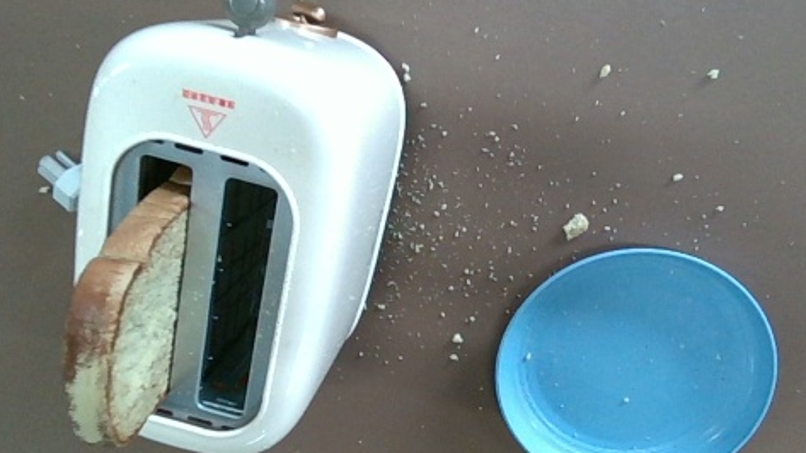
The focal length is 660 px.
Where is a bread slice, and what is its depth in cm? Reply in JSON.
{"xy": [123, 310], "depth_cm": 26.2}
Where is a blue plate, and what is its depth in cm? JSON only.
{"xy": [638, 358], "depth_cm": 48.4}
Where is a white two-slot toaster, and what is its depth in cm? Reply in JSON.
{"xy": [282, 111], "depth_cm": 28.6}
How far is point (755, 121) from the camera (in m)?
0.425
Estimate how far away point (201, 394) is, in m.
0.350
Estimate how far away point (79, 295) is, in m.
0.258
